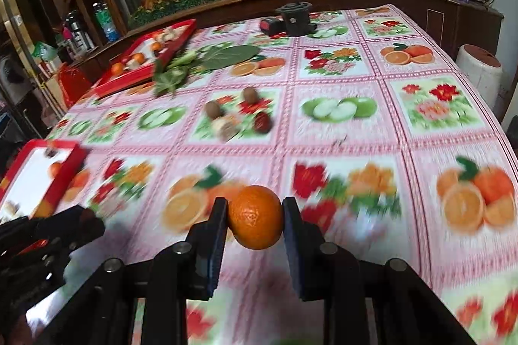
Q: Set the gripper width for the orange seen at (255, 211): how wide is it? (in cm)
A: 2.6 cm.
